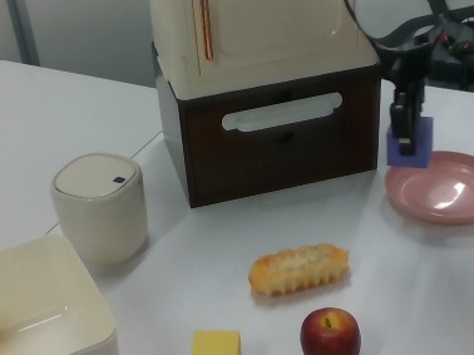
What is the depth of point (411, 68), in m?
1.088
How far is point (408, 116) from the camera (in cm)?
109.7
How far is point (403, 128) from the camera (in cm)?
113.1
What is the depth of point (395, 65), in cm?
109.3
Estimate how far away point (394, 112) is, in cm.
109.8
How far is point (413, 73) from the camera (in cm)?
109.2
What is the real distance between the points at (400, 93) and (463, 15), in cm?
28.1
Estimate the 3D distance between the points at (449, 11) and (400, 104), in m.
0.261
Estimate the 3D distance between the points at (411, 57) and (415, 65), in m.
0.015
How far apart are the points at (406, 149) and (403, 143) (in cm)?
1.3
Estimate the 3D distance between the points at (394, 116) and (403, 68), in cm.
6.9
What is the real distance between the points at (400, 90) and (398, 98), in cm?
1.2
